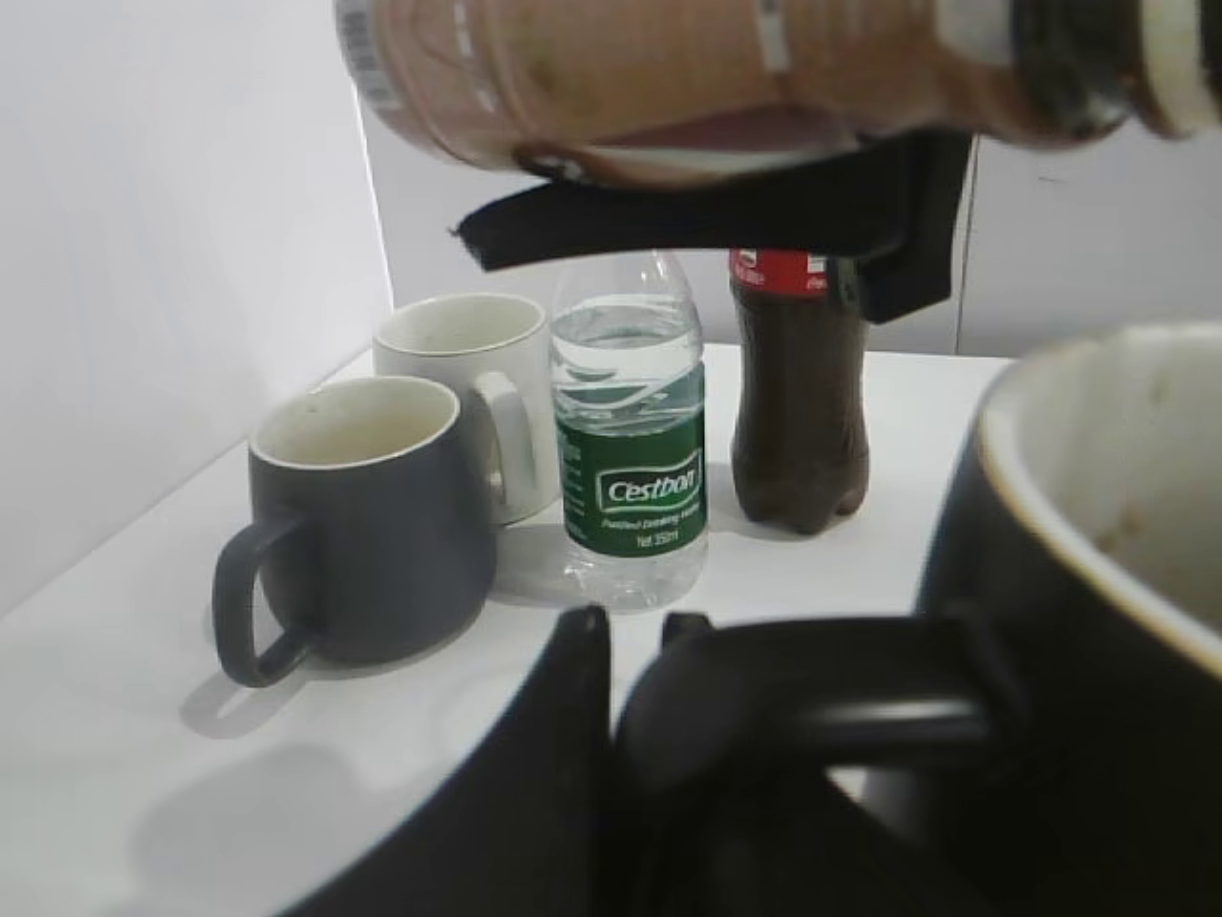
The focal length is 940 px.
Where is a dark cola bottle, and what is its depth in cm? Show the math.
Location: (800, 392)
Opposite edges: (741, 392), (861, 391)
Span in pixels = √((861 − 741)² + (392 − 391)²) = 120 px
Physical span ≈ 5.1 cm
Distance from the camera = focal length × physical span / span in pixels = 940 × 5.1 / 120 = 40.0 cm
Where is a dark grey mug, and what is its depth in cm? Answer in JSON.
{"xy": [373, 526], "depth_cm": 32.7}
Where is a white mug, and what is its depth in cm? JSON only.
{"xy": [461, 373], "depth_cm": 40.4}
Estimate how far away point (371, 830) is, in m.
0.287
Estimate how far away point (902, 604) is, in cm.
37.0
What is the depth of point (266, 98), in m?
0.548
